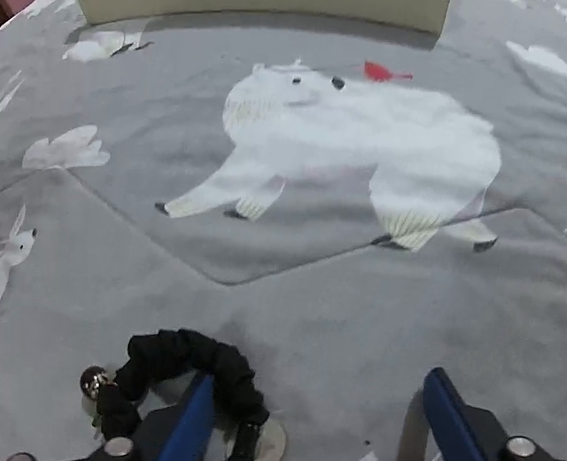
Q1. Is the spot at pixel (341, 311) more remote from the camera than the spot at pixel (359, 29)? Reply YES or NO.
A1. NO

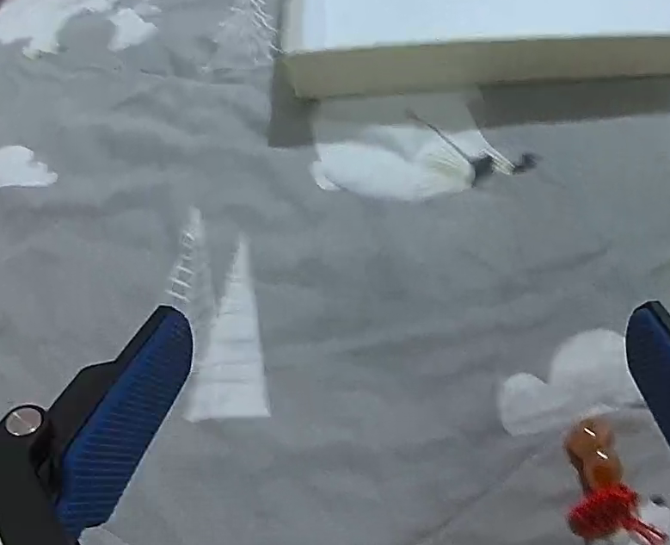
Q2. Is the spot at pixel (655, 448) more remote from the camera than the spot at pixel (548, 87)? Reply YES or NO.
A2. NO

